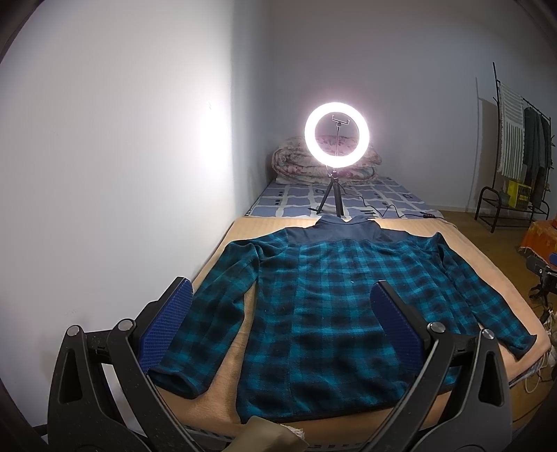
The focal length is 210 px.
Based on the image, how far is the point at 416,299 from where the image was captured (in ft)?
1.174

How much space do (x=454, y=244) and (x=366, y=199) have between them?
55.7 cm

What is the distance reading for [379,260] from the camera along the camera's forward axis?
1.655ft

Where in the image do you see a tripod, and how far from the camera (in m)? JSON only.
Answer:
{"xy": [336, 137], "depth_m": 0.773}

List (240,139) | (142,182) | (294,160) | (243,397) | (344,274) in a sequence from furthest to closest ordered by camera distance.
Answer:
(294,160)
(240,139)
(344,274)
(142,182)
(243,397)

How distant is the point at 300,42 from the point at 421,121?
126.8cm

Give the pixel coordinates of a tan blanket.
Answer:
(487,278)

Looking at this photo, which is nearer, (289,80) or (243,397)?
(243,397)

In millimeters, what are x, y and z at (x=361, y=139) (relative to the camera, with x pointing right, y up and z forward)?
(321, 323, 734)

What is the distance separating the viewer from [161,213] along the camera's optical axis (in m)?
0.395

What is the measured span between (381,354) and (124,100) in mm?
602

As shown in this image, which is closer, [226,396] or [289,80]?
[226,396]

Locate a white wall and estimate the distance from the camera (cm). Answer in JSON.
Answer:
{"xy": [104, 174], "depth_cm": 23.7}

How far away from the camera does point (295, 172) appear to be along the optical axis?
1337mm

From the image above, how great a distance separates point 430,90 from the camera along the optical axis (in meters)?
1.319

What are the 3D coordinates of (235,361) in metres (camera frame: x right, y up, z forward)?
(-0.074, -0.243, 0.319)

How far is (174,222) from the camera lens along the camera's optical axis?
0.449m

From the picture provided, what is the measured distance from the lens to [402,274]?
17.50 inches

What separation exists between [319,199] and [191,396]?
98.3cm

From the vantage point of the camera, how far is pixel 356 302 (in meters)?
0.415
